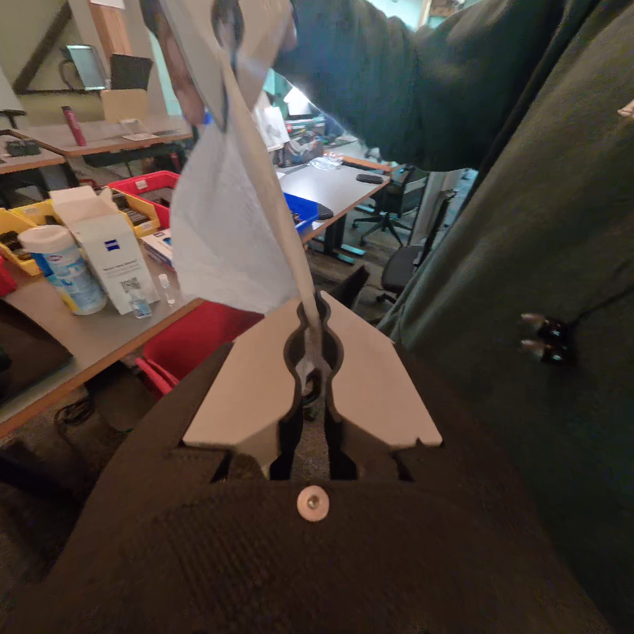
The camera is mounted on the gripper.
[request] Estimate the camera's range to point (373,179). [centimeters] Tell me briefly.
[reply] The depth of point (373,179) is 184.3 centimeters.
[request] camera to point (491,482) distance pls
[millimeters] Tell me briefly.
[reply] From the viewpoint of this photo, point (491,482) is 57 millimeters away.
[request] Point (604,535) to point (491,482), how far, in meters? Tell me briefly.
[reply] The 3D distance between point (604,535) and point (491,482) comes to 0.149 meters.
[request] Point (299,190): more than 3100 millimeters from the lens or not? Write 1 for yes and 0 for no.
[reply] 0
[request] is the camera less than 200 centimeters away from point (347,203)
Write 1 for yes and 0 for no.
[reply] 1
